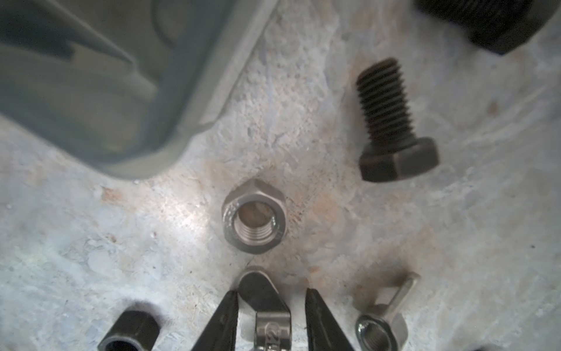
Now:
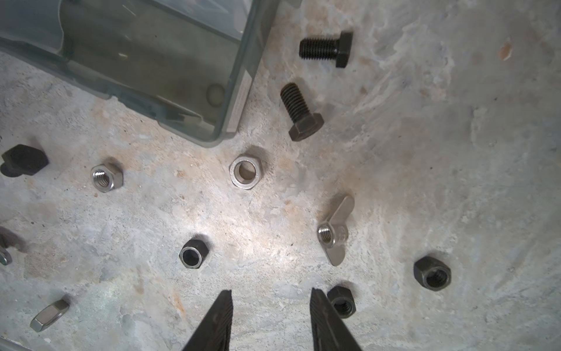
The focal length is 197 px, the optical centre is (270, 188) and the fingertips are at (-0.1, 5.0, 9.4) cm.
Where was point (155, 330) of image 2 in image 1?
out of view
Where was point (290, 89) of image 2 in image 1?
[386, 76]
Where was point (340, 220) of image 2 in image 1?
[394, 312]
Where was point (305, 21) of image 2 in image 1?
out of view
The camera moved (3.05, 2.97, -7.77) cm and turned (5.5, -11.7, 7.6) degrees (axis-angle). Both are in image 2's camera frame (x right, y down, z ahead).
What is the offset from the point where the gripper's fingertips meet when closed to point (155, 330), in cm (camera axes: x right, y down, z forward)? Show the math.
Same point in image 1: out of view, so can't triangulate
Depth by eye ~ 20.7 cm
Right of the camera ~ -12.1 cm
Down from the camera ~ 13.9 cm
From the fingertips = (right, down, depth) - fingertips = (-12.1, 13.9, 20.7) - (-0.1, 5.0, 9.4) = (-12.0, 8.9, 11.3) cm
Between the fingers? no
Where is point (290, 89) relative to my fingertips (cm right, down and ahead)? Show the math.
Same point in image 1: (386, 76)
Lens distortion: small
Corrected for the turn = (386, 76) rotated by (-5.5, 11.7, -7.6) degrees = (422, 68)
Disparity in x = 422 - 290 = 132 px
Pixels from centre = 422 - 270 = 152 px
Depth = (focal length * move right - pixels from centre * move ahead) / disparity = (197 * 3.05 - 152 * (-7.77)) / 132 = (600.85 - (-1181.04)) / 132 = 1781.89 / 132 = 13.5 cm
Right of the camera ~ 1.4 cm
Down from the camera ~ -6.4 cm
From the fingertips = (right, down, depth) - fingertips = (1.4, -6.4, 13.5) - (-0.1, 5.0, 9.4) = (1.5, -11.4, 4.1) cm
Between the fingers? no
